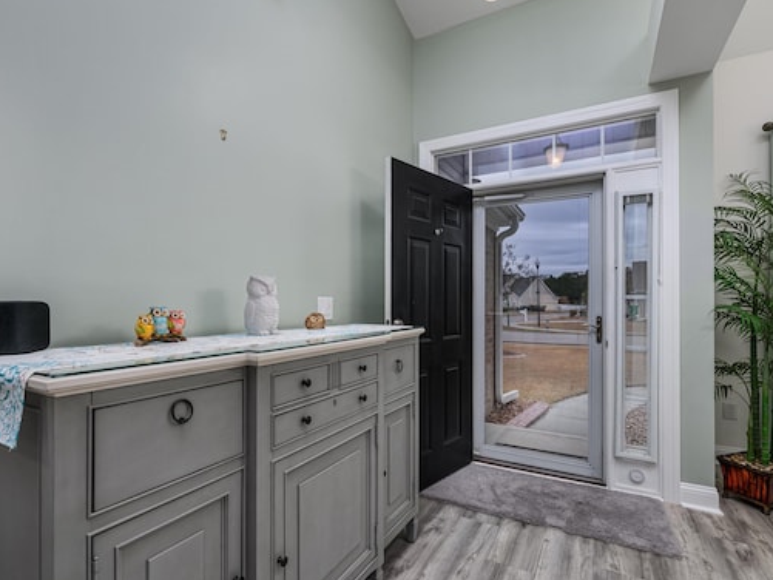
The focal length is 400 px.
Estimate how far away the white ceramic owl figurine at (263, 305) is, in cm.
154.0
